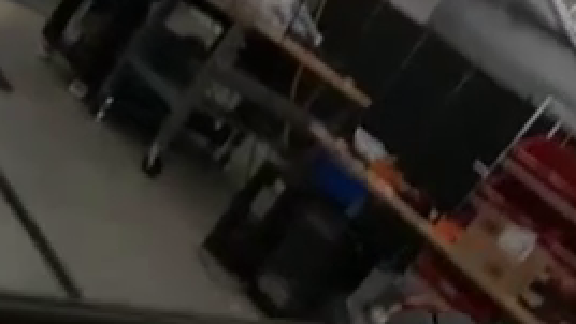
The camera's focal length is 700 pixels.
which is deeper point x=147, y=125 or point x=5, y=277
Use a full sentence. Checking point x=147, y=125 against point x=5, y=277, the farther from the camera turns out to be point x=147, y=125.
What's the camera's distance to point x=104, y=295? Use a full sentence. The range from the camera to point x=104, y=295 is 2.41 m.
Estimate depth: point x=291, y=207. Use a full sentence. The photo places point x=291, y=207 at a depth of 3.24 m.
How far is point x=338, y=280 away from point x=104, y=295? Use a full sentence. Going straight from point x=338, y=280 to point x=104, y=295 covers 1.13 m.
How far is point x=192, y=226 to point x=147, y=125? Use a full sentence. A straight line from point x=192, y=226 to point x=147, y=125 would be 0.92 m long.
Range to point x=192, y=226? Use a full sentence. Point x=192, y=226 lies at roughly 3.52 m from the camera.
